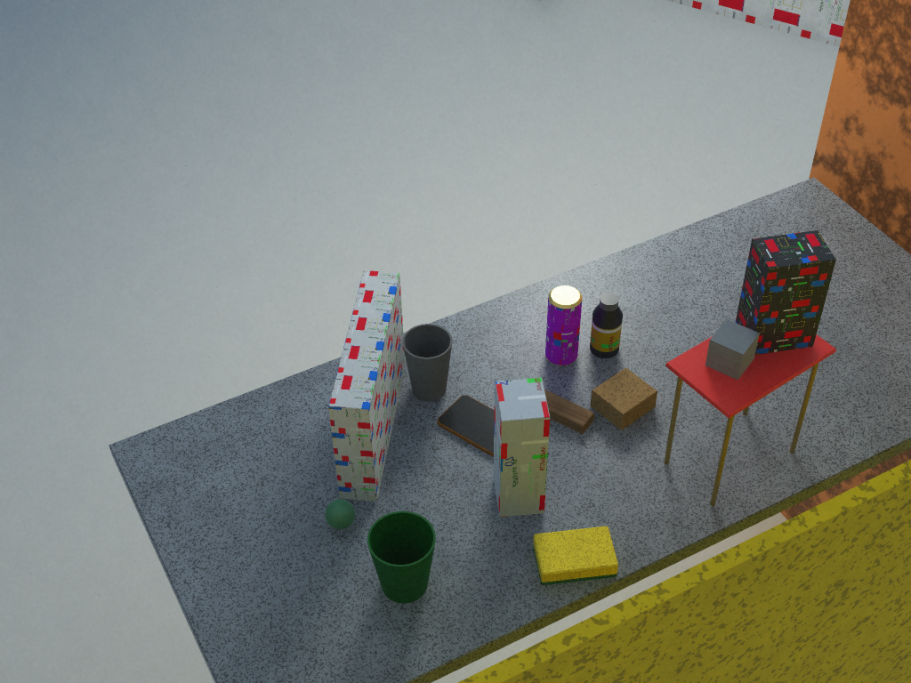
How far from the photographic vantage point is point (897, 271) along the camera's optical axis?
217.3 cm

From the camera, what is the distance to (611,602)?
2.731 metres

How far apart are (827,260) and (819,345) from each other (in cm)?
16.3

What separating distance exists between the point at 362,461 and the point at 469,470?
0.185 metres

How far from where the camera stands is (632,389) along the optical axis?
1.928 metres

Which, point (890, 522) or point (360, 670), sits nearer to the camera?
point (890, 522)

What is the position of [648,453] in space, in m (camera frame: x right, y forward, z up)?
(0.292, 1.884, -0.169)

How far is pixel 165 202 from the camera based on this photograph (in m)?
3.771

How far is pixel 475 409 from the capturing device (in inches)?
76.42

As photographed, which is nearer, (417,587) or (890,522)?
(890,522)

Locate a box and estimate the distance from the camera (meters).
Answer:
[786,290], 1.645 meters

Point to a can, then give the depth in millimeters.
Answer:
[563,325], 1950 millimeters

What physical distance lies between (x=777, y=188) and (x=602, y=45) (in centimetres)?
95.2

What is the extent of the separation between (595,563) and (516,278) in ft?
6.095

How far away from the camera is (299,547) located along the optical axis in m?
1.767

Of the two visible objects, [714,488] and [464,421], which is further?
[464,421]

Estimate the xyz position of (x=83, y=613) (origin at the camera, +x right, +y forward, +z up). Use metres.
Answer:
(-0.818, 2.729, -0.597)

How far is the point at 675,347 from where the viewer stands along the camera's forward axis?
2.046 meters

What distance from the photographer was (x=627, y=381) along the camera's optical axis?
1.939m
